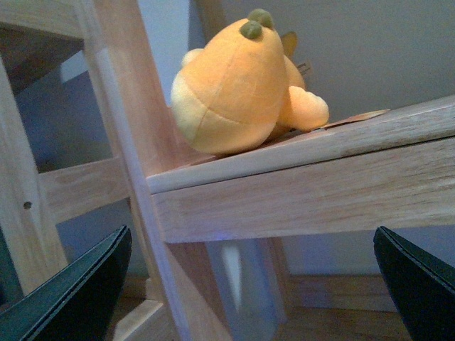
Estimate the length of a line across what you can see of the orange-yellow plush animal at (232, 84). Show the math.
Real size ≈ 9.5 cm
Edge pixels: (207, 44), (267, 139)
Size in the image = sqrt((267 - 207)^2 + (139 - 44)^2) = 112 px
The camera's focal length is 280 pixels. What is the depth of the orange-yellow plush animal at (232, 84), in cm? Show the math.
Distance from the camera = focal length * real size / size in the image = 280 * 9.5 / 112 = 23.8 cm
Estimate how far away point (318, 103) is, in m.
0.303
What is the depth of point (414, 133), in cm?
16.5
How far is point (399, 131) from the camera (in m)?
0.168
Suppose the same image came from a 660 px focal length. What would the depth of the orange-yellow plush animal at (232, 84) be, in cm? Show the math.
Distance from the camera = focal length * real size / size in the image = 660 * 9.5 / 112 = 56.0 cm
